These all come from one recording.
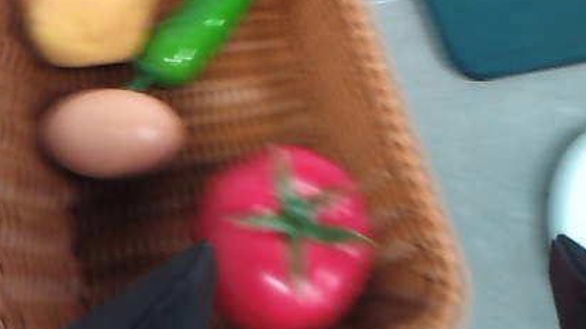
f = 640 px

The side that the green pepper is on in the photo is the left.
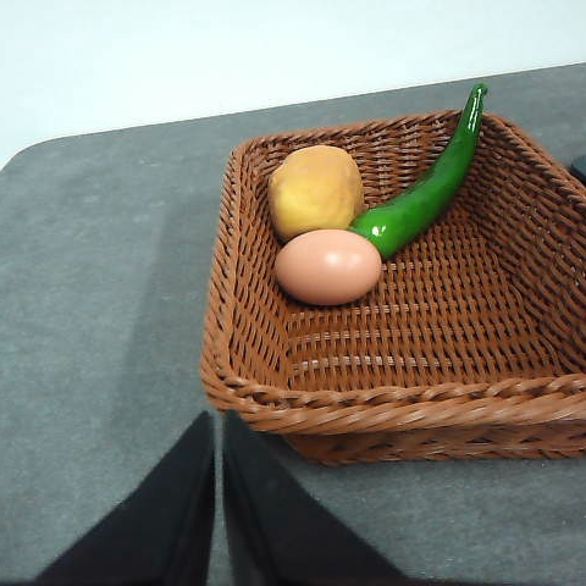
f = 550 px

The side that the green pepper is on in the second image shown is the right.
